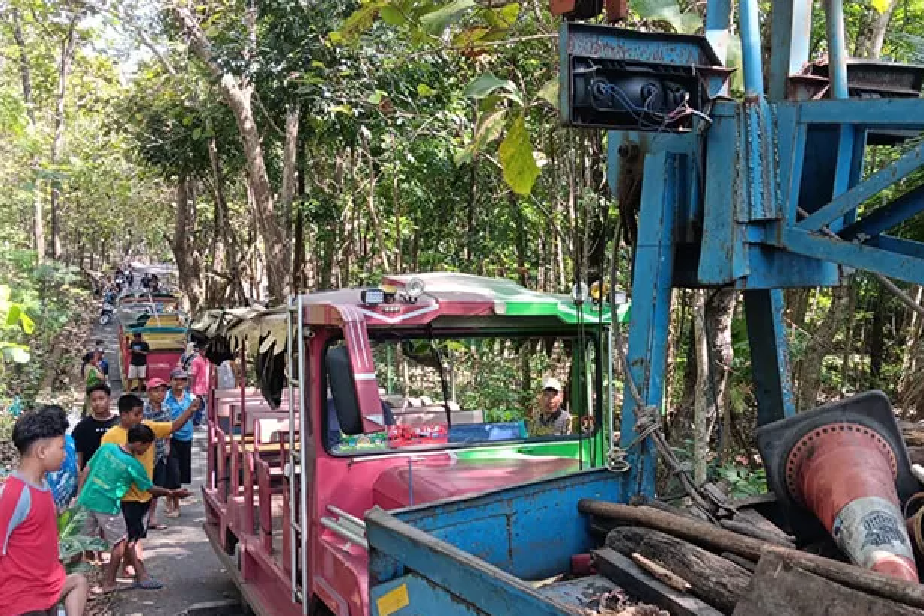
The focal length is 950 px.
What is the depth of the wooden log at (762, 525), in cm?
319.3
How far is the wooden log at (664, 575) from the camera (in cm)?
299.6
